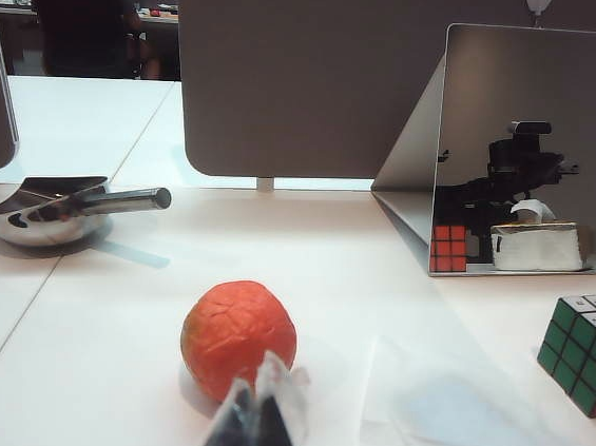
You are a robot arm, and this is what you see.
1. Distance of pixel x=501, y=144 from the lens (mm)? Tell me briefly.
About 448 millimeters.
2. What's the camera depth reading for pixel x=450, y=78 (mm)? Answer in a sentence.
The camera is 426 millimeters from pixel x=450, y=78.
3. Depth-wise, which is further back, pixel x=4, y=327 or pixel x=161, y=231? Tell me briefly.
pixel x=161, y=231
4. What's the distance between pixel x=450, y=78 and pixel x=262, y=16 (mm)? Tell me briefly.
Roughly 230 millimeters in a straight line.
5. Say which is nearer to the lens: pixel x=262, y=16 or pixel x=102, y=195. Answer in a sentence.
Pixel x=102, y=195 is nearer.
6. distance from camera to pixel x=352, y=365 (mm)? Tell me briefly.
Maybe 349 millimeters.
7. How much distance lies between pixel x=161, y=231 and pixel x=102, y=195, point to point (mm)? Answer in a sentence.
They're about 90 millimeters apart.
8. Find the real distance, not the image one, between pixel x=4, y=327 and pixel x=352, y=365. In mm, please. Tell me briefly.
Just about 263 millimeters.
